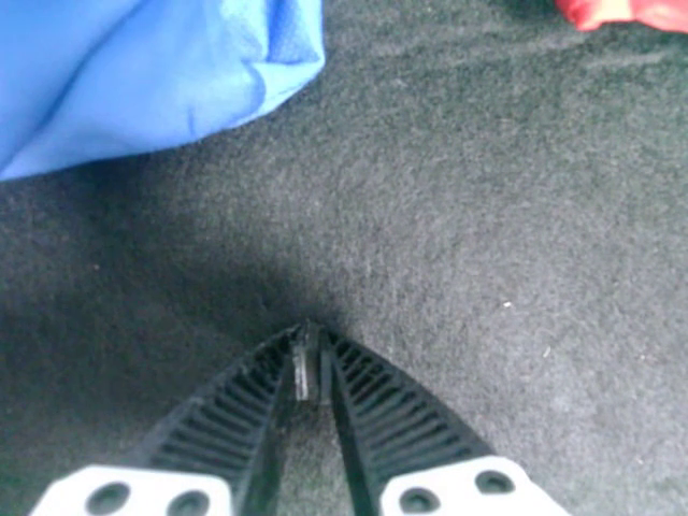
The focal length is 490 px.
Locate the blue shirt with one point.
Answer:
[141, 76]

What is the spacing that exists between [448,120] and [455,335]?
0.174 ft

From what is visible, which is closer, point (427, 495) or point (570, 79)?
point (427, 495)

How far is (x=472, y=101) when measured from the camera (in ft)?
0.391

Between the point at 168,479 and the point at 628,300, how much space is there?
11.0 cm

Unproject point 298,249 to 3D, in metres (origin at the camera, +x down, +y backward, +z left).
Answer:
(0.000, -0.122, 0.010)

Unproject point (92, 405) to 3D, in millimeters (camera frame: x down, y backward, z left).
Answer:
(40, -127, 64)

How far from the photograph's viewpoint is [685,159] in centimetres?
11.8

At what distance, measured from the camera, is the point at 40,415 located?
0.419 ft

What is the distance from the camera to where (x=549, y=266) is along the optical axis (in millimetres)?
121

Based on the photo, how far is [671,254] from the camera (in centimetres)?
11.9

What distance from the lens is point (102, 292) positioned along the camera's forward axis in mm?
126

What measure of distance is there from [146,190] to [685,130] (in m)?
0.133

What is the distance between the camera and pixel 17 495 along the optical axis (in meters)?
0.128

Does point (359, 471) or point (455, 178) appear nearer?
point (359, 471)

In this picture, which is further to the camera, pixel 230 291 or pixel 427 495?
pixel 230 291

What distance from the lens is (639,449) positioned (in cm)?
12.2
